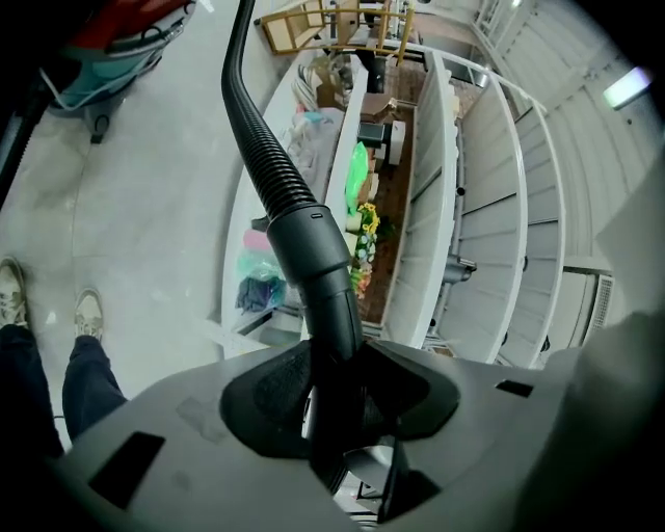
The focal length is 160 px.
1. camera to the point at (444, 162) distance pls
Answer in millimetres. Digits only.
473
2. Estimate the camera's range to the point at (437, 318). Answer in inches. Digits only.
40.8
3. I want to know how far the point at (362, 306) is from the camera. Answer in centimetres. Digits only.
120.9
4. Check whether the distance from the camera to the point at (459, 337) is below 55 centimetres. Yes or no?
No.
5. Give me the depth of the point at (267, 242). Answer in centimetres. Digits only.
65.9
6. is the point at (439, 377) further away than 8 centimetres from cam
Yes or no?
No.
